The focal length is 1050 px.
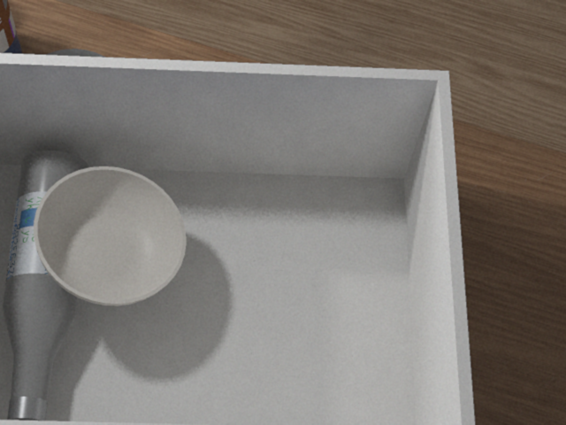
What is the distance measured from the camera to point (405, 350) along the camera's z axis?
91.3cm

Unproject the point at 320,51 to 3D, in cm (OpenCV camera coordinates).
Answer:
(7.7, -33.1, 216.8)

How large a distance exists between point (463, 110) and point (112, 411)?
140.1 centimetres

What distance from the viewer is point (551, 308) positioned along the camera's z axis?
942 millimetres

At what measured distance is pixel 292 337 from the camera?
91.2 cm

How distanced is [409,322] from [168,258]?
21.9 cm

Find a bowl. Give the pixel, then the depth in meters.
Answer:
(109, 235), 0.895 meters

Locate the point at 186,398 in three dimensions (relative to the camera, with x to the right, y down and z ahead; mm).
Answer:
(-81, 156, 882)

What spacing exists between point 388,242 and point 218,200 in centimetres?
16.0

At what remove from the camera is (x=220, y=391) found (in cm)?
88.7

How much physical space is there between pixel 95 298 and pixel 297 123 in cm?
22.7

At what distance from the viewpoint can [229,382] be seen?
891mm

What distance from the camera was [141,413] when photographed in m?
0.875

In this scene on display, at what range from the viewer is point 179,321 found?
0.912 m

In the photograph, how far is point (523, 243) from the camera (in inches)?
38.13
